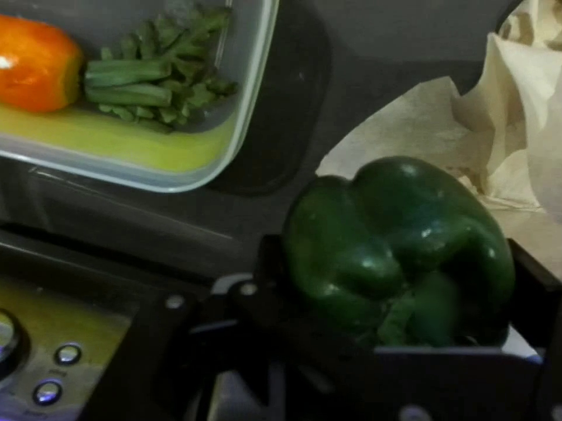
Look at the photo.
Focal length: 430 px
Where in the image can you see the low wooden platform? I can't see the low wooden platform here.
Tell me how far into the scene pixel (67, 358) sits, measured from the camera. A rough figure will do. Roughly 8 in.
